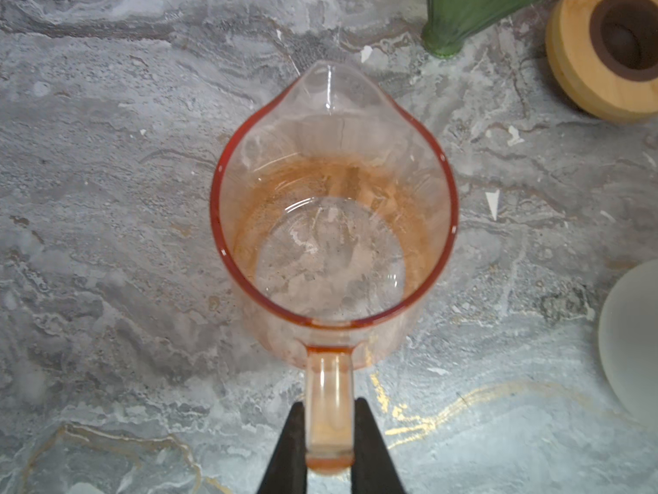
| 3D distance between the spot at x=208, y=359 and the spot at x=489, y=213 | 0.20m |
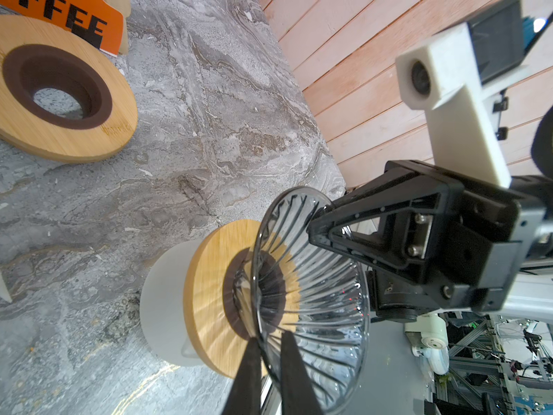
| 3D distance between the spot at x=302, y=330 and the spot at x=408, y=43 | 0.56m |
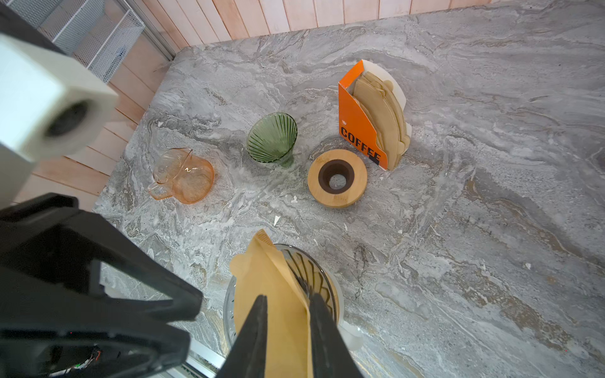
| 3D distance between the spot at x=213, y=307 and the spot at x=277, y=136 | 0.31m |
